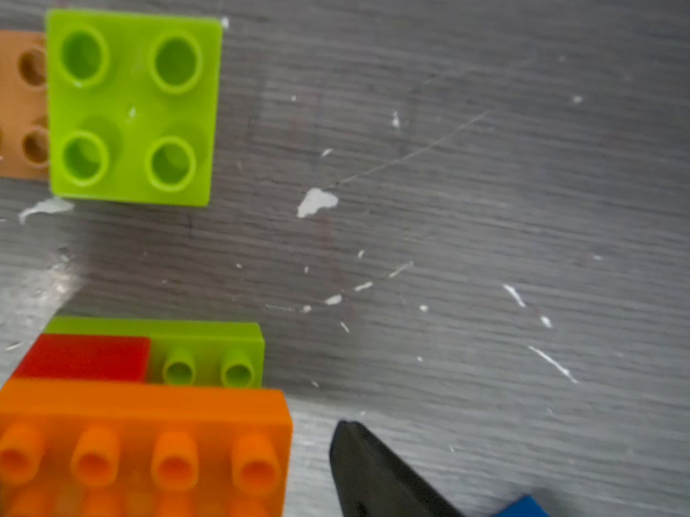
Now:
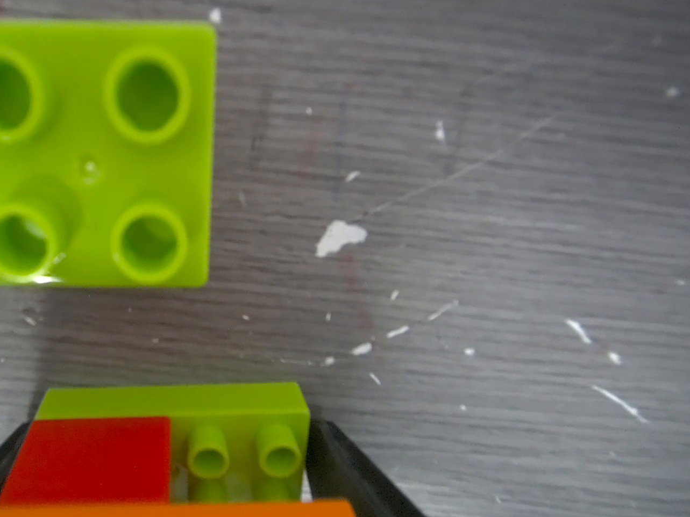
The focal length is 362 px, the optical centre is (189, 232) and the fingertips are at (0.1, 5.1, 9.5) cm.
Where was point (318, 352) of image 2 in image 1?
[298, 300]
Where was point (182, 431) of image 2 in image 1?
[160, 350]
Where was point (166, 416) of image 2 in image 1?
[147, 337]
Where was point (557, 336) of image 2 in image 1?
[497, 299]
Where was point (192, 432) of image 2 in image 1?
[169, 352]
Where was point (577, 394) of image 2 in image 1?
[516, 352]
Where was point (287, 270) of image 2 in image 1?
[274, 227]
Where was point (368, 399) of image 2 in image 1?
[339, 346]
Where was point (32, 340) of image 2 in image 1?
[64, 275]
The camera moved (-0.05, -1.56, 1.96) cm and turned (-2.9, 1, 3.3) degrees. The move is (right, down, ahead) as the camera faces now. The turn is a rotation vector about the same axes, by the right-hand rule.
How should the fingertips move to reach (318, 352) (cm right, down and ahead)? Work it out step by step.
Match in image 1: (298, 300)
Lens distortion: small
Corrected for the turn = (298, 300) rotated by (2.9, -1, -3.3) degrees = (293, 275)
Parallax in y = 275 - 352 = -77 px
Pixels from centre = 275 - 232 = 43 px
Depth = (focal length * move down - pixels from centre * move ahead) / parallax = (362 * (-1.56) - 43 * 1.96) / (-77) = (-564.72 - 84.28) / (-77) = -649 / (-77) = 8.4 cm
Right of the camera ~ 3.0 cm
Down from the camera ~ 2.6 cm
From the fingertips = (right, down, depth) - fingertips = (3.0, 2.6, 8.4) - (0.1, 5.1, 9.5) = (2.9, -2.5, -1.1) cm
Between the fingers? no
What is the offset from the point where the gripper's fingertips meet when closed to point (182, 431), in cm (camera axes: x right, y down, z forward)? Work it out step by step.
Match in image 1: (160, 350)
Lens distortion: small
Corrected for the turn = (160, 350) rotated by (2.9, -1, -3.3) degrees = (160, 332)
Parallax in y = 332 - 431 = -99 px
Pixels from centre = 332 - 232 = 100 px
Depth = (focal length * move down - pixels from centre * move ahead) / parallax = (362 * (-1.56) - 100 * 1.96) / (-99) = (-564.72 - 196) / (-99) = -760.72 / (-99) = 7.7 cm
Right of the camera ~ -0.1 cm
Down from the camera ~ 3.9 cm
From the fingertips = (right, down, depth) - fingertips = (-0.1, 3.9, 7.7) - (0.1, 5.1, 9.5) = (-0.2, -1.2, -1.8) cm
Between the fingers? no
